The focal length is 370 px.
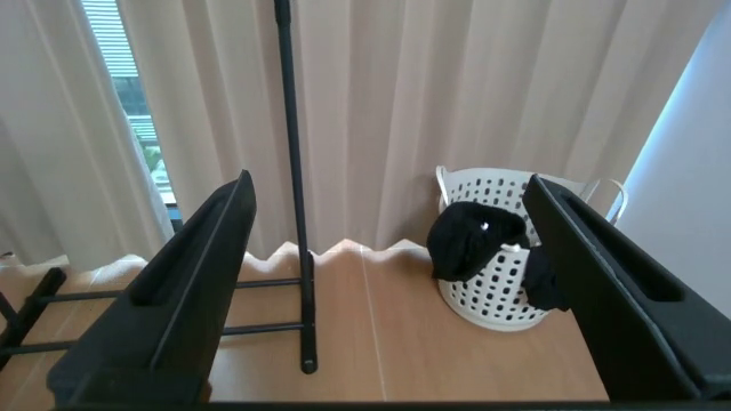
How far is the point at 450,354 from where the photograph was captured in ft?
3.145

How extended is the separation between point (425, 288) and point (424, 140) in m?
0.448

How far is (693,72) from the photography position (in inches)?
37.37

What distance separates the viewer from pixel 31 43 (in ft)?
2.630

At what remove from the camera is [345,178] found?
3.706 ft

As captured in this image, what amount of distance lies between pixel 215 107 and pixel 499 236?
740 millimetres

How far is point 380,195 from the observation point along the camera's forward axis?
1.101 metres

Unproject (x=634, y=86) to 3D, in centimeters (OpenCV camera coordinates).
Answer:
(74.3, -33.3, 100.6)

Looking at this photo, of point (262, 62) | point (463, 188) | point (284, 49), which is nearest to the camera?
point (284, 49)

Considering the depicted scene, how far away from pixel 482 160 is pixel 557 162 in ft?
0.771

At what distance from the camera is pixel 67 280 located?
3.660 feet

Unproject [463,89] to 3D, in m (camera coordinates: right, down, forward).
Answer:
(0.250, -0.295, 0.929)

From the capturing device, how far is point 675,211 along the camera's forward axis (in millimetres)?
1010

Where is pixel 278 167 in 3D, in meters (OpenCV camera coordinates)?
(-0.246, -0.115, 1.071)

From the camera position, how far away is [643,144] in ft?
3.562

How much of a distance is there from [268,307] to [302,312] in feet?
0.354

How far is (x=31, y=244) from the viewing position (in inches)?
43.08

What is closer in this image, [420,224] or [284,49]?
[284,49]

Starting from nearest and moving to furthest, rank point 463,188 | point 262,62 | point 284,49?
1. point 284,49
2. point 262,62
3. point 463,188

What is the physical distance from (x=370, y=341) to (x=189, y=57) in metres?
0.833

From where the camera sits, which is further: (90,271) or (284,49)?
(90,271)

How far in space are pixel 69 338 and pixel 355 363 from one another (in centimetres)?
75.2
